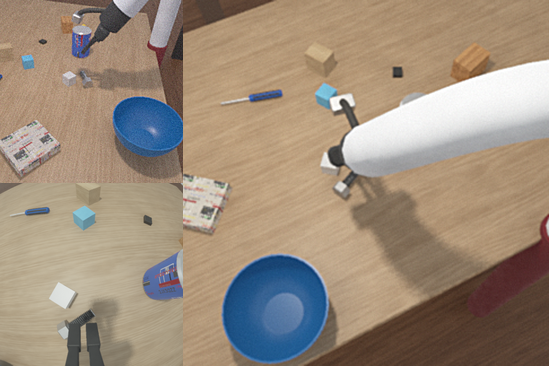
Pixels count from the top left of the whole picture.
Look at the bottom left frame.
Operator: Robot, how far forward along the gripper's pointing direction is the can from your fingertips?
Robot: 3 centimetres
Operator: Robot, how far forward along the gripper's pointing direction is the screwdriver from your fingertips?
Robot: 22 centimetres
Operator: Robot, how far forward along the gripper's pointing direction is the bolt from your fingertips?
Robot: 7 centimetres
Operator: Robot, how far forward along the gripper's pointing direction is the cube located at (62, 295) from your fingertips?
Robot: 8 centimetres
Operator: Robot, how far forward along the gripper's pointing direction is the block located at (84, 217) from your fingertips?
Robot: 16 centimetres
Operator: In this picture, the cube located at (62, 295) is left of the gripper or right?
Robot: left
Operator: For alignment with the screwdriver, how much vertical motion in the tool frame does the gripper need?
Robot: 16 centimetres up
